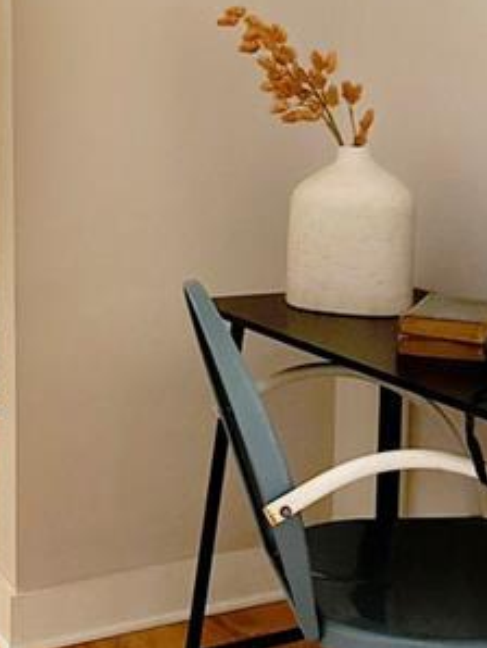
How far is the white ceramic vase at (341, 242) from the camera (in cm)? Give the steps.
Endpoints: (348, 146), (348, 316)
Actual span ≈ 32.0 cm
Span in the image = 316 − 146 = 170 px
Focal length ≈ 1150 px
Distance from the camera = focal length × actual span ÷ span in the image = 1150 × 32.0 ÷ 170 = 216.5 cm
